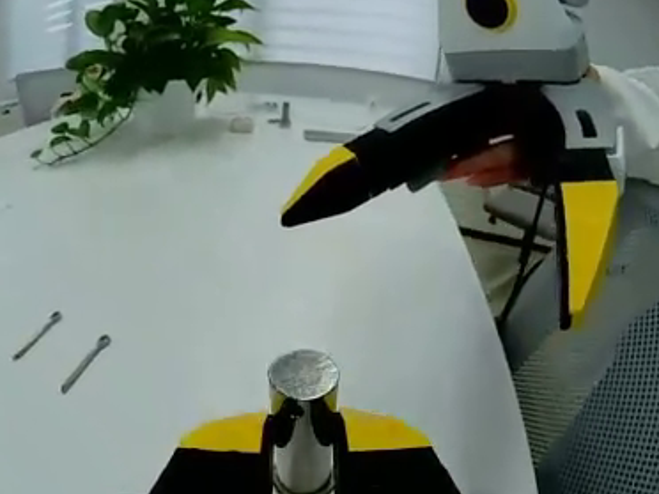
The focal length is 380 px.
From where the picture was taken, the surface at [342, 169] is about 17 cm away.
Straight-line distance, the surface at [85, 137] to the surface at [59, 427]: 54 cm.
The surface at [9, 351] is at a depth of 17 cm.
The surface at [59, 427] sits 14 cm from the camera.
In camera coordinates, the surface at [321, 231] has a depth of 39 cm.
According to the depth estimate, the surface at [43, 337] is 19 cm from the camera.
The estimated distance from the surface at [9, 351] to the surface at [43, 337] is 3 cm.
